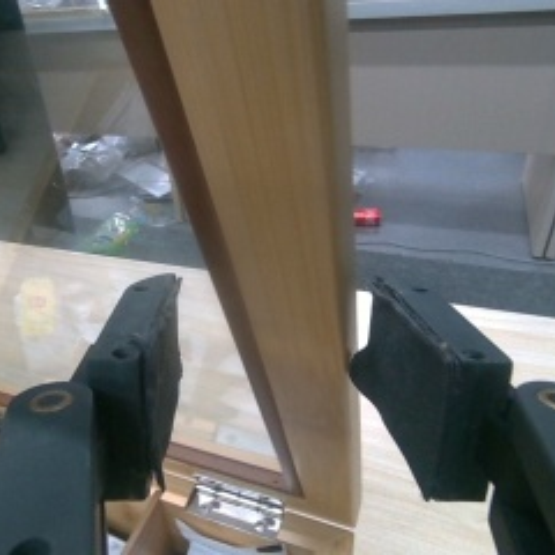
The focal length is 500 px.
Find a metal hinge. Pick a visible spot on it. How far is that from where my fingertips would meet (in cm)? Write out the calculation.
Where the fingertips would meet: at (267, 307), depth ≈ 11.2 cm
Metal hinge: at (234, 505), depth ≈ 20.3 cm
Forward = object depth - fingertip depth = 20.3 - 11.2 = 9.1 cm
Right of the fingertips ≈ -0.6 cm
Down from the fingertips ≈ 8.6 cm
Total distance = √(forward² + right² + down²) = √(9.1² + (-0.6)² + 8.6²) = 12.5 cm
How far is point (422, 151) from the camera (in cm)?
217.3
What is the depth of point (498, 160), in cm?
203.5
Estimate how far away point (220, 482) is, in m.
0.210
